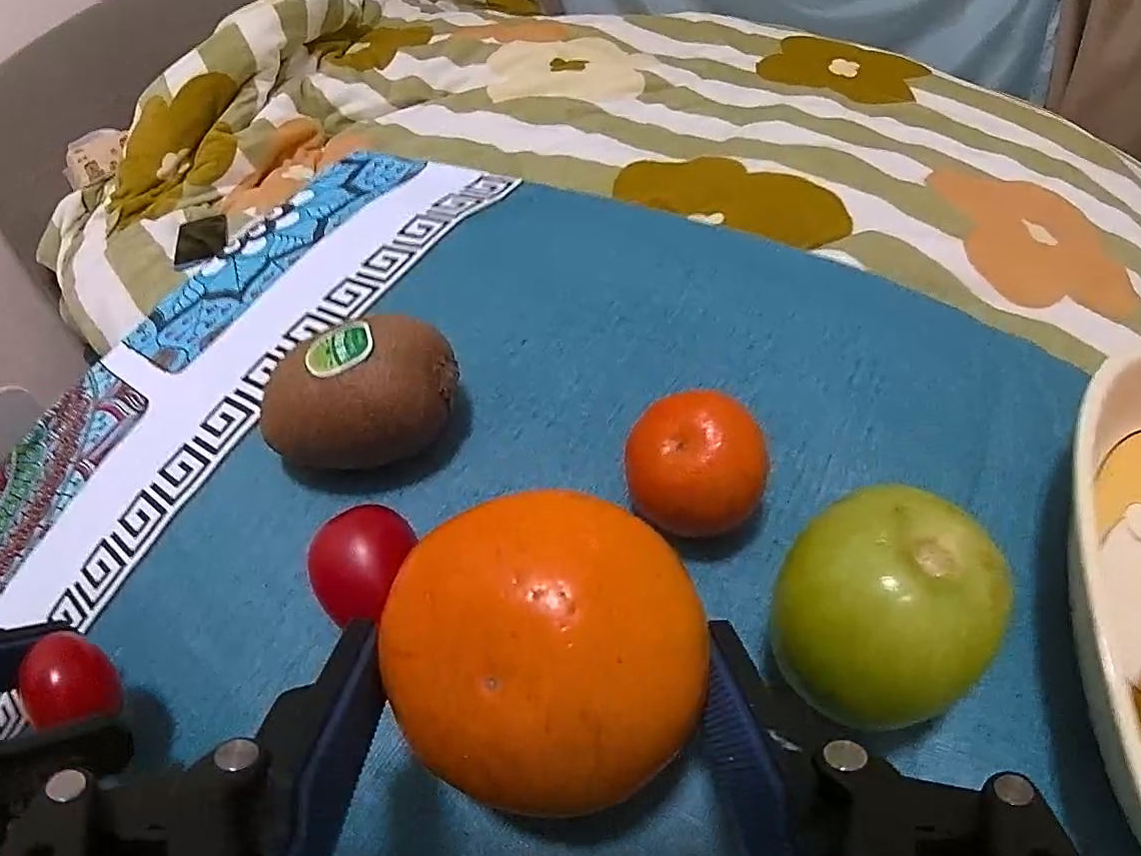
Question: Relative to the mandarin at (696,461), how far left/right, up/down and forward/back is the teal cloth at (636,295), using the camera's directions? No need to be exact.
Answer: Left 0.00 m, up 0.06 m and forward 0.08 m

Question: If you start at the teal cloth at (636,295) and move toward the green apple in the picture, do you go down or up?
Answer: Down

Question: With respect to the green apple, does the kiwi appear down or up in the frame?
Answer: Up

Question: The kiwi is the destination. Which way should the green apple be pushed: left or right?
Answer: Left

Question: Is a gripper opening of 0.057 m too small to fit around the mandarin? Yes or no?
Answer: No

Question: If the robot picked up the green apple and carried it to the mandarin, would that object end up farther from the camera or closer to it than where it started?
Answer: Farther

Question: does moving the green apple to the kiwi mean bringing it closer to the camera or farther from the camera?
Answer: Farther

